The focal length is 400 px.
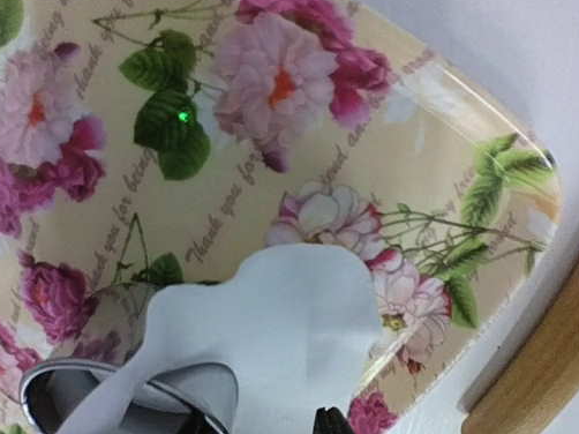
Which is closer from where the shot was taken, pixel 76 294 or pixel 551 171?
pixel 551 171

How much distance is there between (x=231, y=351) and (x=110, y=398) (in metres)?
0.03

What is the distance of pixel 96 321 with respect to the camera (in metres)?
0.09

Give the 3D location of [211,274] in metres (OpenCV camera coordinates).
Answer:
(-0.022, 0.016, 0.110)

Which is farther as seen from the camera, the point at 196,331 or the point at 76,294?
the point at 76,294

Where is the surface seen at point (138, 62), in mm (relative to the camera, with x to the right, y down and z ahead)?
(-36, -38, 88)

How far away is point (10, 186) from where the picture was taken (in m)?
0.10

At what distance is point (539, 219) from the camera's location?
10.0cm

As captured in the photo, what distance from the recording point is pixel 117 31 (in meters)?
0.08

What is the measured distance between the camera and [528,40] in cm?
9.2

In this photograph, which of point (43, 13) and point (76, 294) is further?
point (76, 294)

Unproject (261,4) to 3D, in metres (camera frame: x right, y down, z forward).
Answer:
(-0.006, -0.049, 0.083)

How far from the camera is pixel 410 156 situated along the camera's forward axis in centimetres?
10.2

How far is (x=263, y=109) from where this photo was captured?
0.10m

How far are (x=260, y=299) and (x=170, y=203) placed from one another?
1.37 inches

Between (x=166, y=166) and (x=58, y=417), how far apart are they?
7.5 cm

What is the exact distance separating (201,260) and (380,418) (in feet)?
0.28

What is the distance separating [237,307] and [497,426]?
0.12 m

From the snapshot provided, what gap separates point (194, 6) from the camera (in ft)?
0.28

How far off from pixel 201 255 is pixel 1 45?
8.3cm

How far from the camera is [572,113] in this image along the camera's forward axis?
101mm
